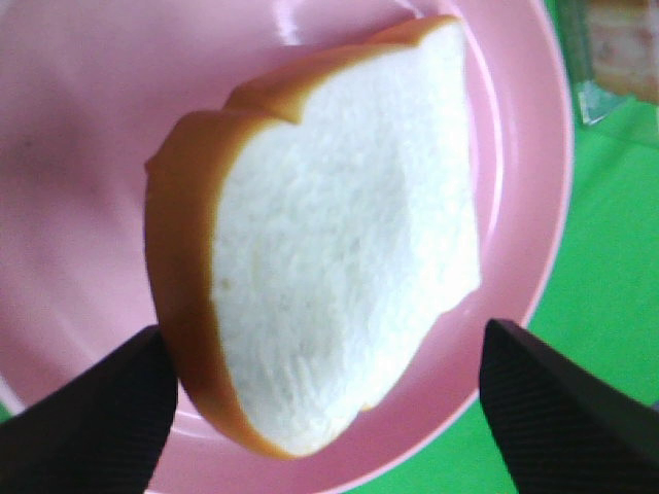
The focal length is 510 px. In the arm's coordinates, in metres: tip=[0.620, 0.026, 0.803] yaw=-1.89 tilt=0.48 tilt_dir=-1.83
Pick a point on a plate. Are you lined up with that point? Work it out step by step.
Plate: at (99, 76)
Where the gripper would land: (238, 260)
Error right in the image ≈ -0.037 m
Error up in the image ≈ 0.060 m
Image right, in the arm's axes = (cos(yaw), sin(yaw)) = (cos(-1.89), sin(-1.89)) = (-0.314, -0.949)
Image up, in the arm's axes = (-sin(yaw), cos(yaw)) = (0.949, -0.314)
Move = error right * image right + error up * image up = -0.037 * (-0.314, -0.949) + 0.060 * (0.949, -0.314) = (0.069, 0.016) m
Goal = tip + move = (0.620, 0.026) + (0.069, 0.016) = (0.689, 0.042) m
Distance to move = sqrt(0.069^2 + 0.016^2) = 0.071 m
Lined up (within 0.02 m)? 0.071 >= 0.02, so no
